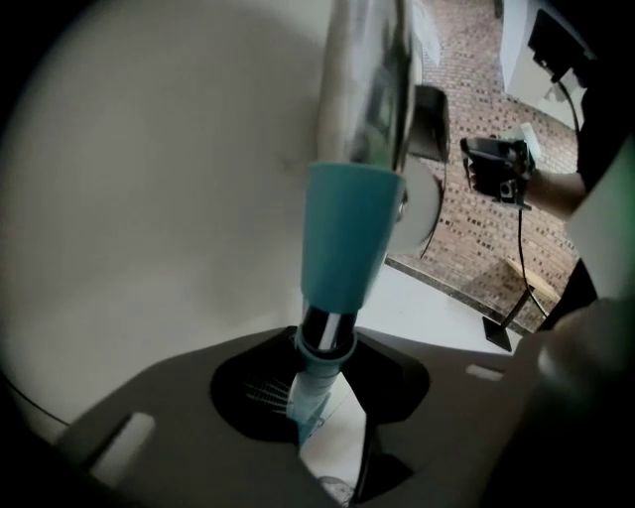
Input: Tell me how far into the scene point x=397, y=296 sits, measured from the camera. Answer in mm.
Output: 1584 mm
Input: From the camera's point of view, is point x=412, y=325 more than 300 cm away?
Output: No
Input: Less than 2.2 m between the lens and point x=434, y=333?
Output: Yes
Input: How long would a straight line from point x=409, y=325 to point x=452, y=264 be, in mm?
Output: 1053 mm
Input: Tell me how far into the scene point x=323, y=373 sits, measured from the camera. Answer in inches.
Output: 3.1 in
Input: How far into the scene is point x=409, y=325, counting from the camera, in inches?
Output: 48.5 in
